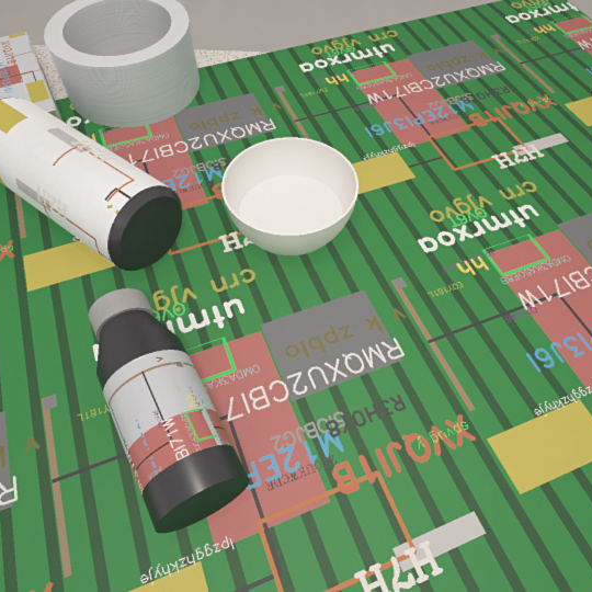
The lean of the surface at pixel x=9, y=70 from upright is 90 degrees.
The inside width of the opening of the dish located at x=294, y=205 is 3.1 inches.
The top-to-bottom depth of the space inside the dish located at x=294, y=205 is 1.0 inches.
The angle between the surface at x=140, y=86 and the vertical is 0 degrees.
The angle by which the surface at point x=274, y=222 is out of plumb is 90 degrees.
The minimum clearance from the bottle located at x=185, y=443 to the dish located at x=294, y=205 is 2.6 inches.
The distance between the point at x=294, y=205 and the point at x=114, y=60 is 6.1 inches.
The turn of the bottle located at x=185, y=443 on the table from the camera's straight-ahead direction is 29 degrees.
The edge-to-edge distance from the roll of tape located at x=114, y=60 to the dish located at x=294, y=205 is 3.8 inches.
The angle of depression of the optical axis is 57 degrees.
